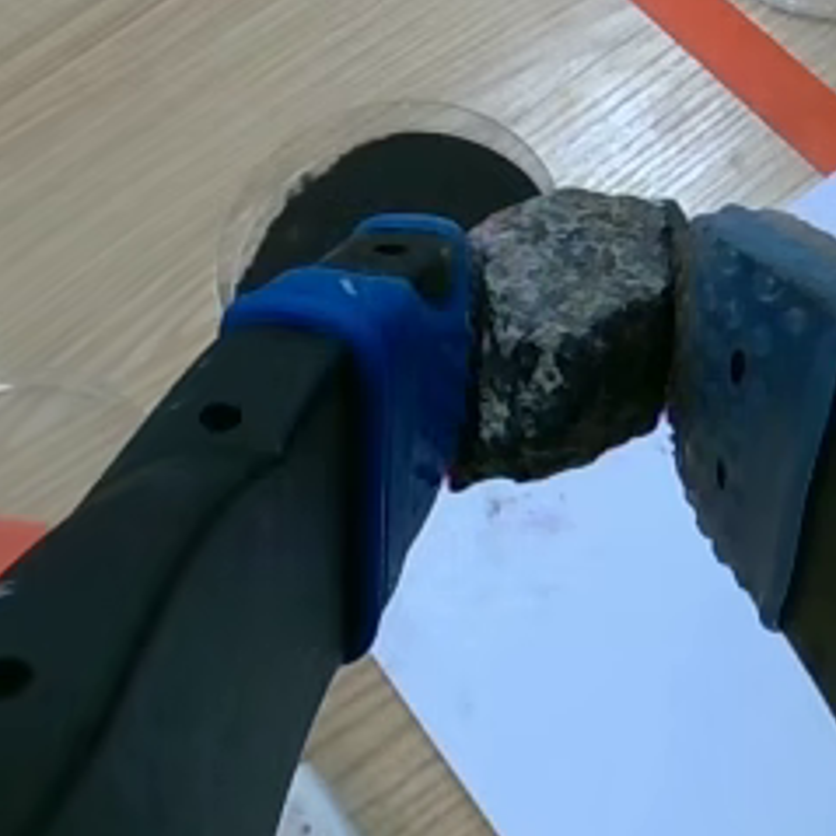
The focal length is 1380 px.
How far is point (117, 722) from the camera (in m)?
0.08
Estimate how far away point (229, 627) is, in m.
0.09
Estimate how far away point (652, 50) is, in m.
0.37
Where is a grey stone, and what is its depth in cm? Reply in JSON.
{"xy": [575, 330], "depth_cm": 14.1}
